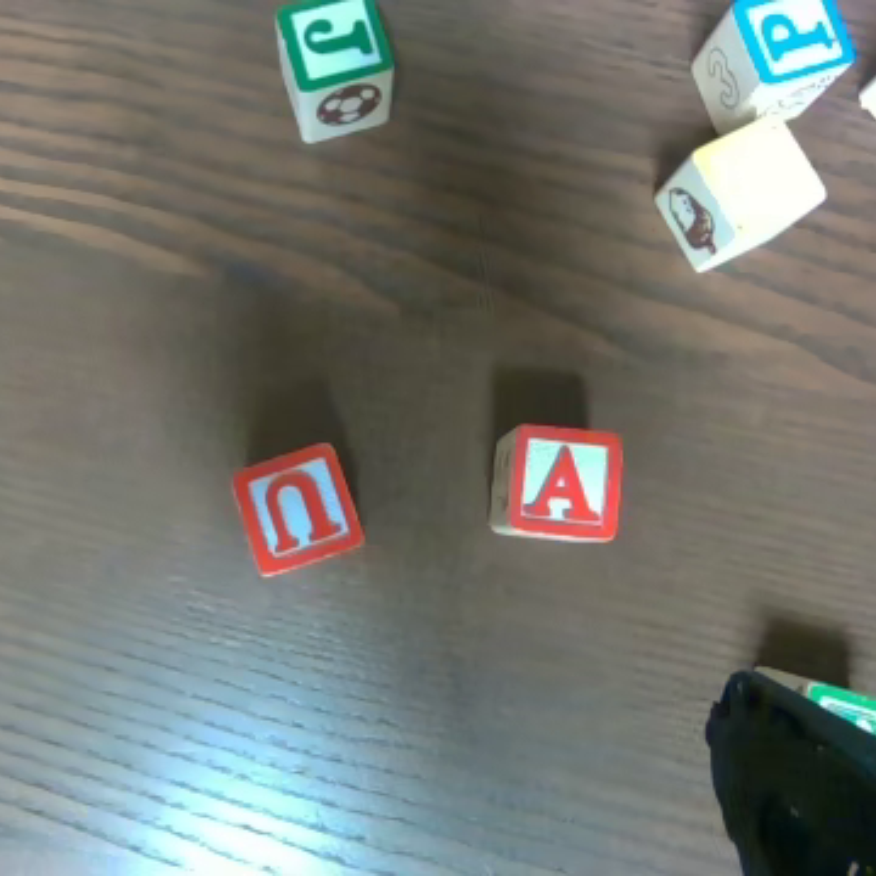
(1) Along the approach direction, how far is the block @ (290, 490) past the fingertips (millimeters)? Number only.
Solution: 118
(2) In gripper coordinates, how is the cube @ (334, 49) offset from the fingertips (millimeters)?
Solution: right by 3, up by 73, forward by 193
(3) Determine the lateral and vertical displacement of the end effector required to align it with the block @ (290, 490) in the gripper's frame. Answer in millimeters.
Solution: left by 9, down by 36
